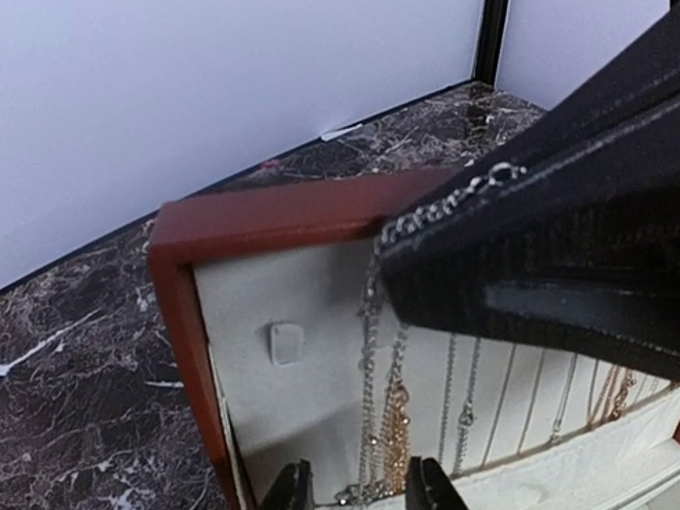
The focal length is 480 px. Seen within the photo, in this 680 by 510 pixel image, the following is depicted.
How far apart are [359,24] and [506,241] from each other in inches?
21.77

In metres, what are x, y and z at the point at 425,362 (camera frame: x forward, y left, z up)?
(0.132, -0.024, -0.031)

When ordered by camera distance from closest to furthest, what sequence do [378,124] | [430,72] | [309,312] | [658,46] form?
[658,46] → [309,312] → [378,124] → [430,72]

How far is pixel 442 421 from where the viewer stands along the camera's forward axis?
147 millimetres

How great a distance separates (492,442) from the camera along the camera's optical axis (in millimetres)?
159

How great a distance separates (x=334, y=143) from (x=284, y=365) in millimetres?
458

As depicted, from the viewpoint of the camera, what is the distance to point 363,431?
14.0 cm

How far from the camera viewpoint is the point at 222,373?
118mm

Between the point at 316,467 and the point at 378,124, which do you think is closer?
the point at 316,467

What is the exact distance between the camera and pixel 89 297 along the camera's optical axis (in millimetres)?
364

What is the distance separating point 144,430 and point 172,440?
0.021 meters

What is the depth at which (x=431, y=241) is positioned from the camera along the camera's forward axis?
0.233 feet

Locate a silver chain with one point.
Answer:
(445, 207)

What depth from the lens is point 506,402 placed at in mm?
150

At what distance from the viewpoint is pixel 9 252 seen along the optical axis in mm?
377

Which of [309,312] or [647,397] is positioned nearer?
[309,312]

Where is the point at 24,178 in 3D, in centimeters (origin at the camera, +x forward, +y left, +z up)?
(35.7, 28.3, 6.4)

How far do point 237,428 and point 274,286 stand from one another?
0.050m
